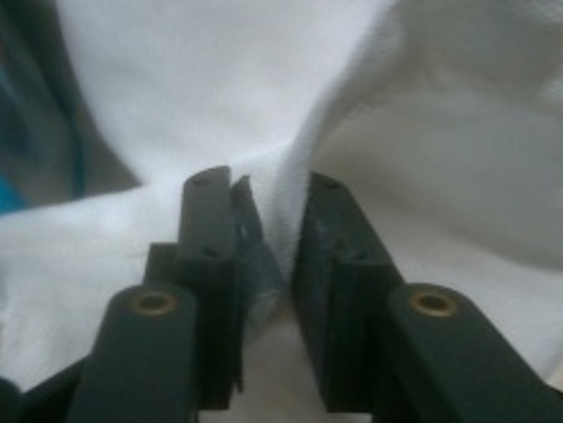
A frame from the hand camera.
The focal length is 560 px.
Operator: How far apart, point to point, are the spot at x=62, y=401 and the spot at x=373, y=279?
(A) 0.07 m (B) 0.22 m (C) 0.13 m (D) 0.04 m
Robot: (D)
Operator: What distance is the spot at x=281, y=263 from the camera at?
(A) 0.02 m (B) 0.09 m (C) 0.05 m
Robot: (B)
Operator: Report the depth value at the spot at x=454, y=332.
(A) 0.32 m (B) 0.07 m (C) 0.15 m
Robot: (B)
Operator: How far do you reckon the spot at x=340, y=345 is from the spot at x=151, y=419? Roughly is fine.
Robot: 0.03 m.
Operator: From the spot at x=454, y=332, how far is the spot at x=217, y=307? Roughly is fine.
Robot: 0.03 m.
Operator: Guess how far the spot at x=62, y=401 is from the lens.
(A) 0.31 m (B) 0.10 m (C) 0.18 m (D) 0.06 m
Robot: (D)
